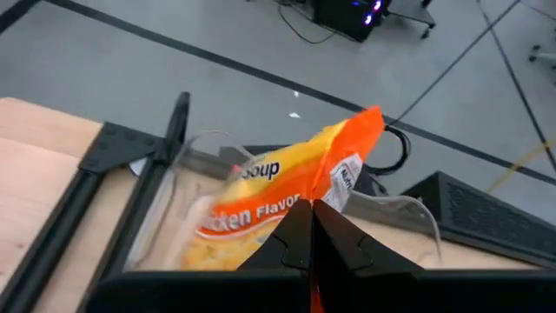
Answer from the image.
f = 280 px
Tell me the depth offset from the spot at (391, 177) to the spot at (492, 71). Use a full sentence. Along the optical axis, the spot at (492, 71) is offset behind the spot at (391, 177) by 1.15 m.
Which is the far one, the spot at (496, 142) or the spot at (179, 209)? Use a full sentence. In this photo, of the spot at (496, 142) and the spot at (179, 209), the more distant one is the spot at (496, 142).
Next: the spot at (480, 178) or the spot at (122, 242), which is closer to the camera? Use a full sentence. In the depth comparison of the spot at (480, 178) and the spot at (122, 242), the closer one is the spot at (122, 242).
